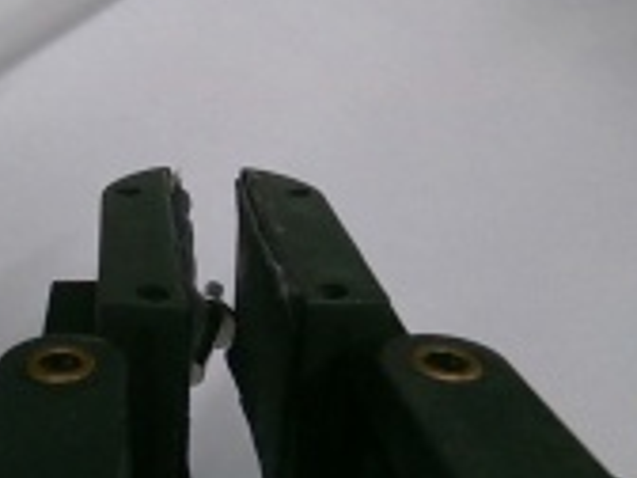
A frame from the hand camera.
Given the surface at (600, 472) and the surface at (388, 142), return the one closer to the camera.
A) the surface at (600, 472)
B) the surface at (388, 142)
A
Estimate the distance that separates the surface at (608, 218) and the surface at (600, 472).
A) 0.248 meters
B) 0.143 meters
B
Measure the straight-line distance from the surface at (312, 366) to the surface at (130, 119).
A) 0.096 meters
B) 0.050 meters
A
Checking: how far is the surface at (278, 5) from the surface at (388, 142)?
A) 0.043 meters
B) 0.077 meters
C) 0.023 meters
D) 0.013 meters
A
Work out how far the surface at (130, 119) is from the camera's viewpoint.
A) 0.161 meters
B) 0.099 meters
A
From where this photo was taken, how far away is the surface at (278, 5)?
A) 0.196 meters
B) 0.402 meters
A
